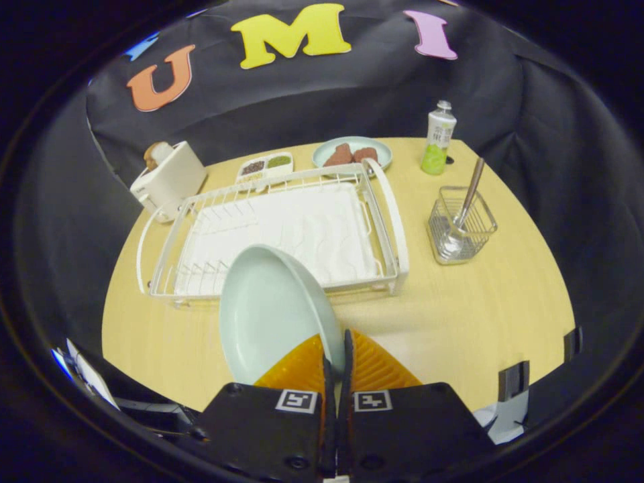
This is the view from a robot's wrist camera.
distance from camera to the surface at (409, 297) ... 287 mm
extra camera distance the surface at (384, 145) compared to the surface at (423, 267) ... 216 mm
the table at pixel (482, 322) vs the surface at (408, 113) farther ... the surface at (408, 113)
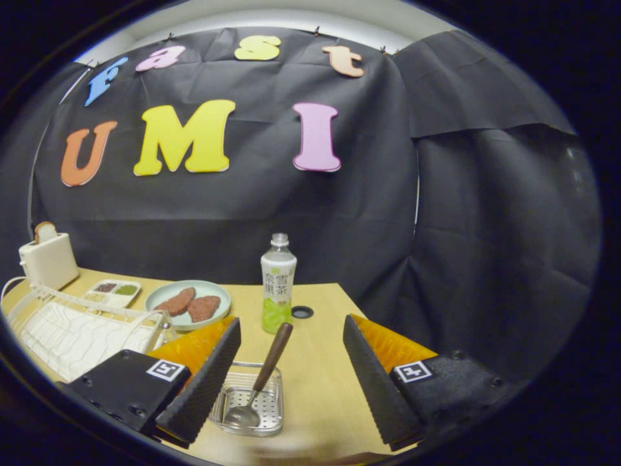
distance from camera to the green plate at pixel (160, 299) ... 381 mm
the surface at (418, 124) vs the surface at (220, 148) farther ... the surface at (418, 124)
